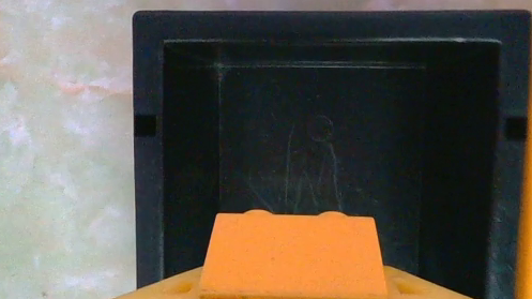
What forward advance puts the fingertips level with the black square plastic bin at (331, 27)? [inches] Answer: That'd be 2.2 inches.
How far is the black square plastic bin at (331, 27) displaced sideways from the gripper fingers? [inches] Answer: 0.4 inches to the right.
